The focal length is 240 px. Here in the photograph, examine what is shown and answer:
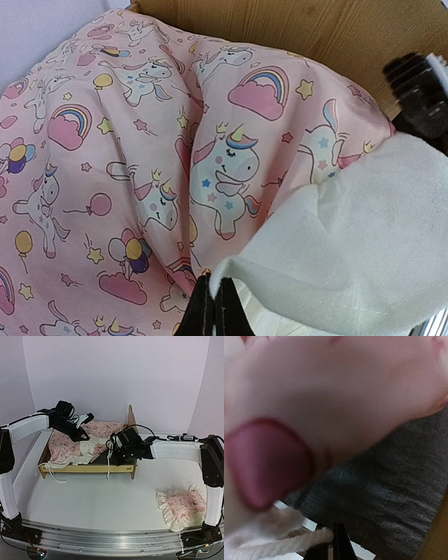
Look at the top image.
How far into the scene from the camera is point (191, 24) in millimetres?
267

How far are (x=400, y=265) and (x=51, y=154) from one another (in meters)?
0.20

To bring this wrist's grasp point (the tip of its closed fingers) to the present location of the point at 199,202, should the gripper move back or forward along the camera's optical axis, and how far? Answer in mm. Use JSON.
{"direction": "forward", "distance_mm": 32}

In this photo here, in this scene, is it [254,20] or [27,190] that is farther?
[254,20]

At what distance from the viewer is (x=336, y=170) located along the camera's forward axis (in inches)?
4.06

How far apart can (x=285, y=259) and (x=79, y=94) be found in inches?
6.44

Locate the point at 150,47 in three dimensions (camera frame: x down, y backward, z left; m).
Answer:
(-0.107, -0.196, 0.061)

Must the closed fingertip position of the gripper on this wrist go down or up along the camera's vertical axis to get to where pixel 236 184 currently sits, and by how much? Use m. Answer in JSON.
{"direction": "up", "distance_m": 0.042}

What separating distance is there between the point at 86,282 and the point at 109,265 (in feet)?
0.07

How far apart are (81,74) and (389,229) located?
8.71 inches

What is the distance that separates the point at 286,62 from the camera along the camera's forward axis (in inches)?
4.75

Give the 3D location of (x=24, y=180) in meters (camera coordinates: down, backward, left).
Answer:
(0.012, -0.137, 0.144)

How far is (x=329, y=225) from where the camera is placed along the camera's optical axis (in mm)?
88

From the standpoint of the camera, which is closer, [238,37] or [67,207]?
[67,207]

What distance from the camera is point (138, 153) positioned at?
0.14 meters

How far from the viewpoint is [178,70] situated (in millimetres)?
205

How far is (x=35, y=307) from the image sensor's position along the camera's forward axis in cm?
10.0

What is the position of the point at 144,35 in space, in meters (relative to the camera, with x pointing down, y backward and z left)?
(-0.129, -0.209, 0.072)

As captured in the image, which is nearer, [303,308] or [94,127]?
[303,308]

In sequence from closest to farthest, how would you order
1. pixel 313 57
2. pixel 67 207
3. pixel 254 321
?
pixel 254 321 → pixel 67 207 → pixel 313 57

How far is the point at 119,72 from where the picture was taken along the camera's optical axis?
0.544 feet

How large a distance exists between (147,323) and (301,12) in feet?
0.90

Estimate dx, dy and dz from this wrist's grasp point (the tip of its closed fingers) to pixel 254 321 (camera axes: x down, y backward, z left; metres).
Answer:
(0.025, -0.007, -0.019)

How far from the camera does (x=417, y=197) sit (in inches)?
3.15

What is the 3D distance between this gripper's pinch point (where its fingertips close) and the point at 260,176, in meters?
0.06

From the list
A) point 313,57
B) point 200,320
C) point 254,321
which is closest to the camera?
point 200,320
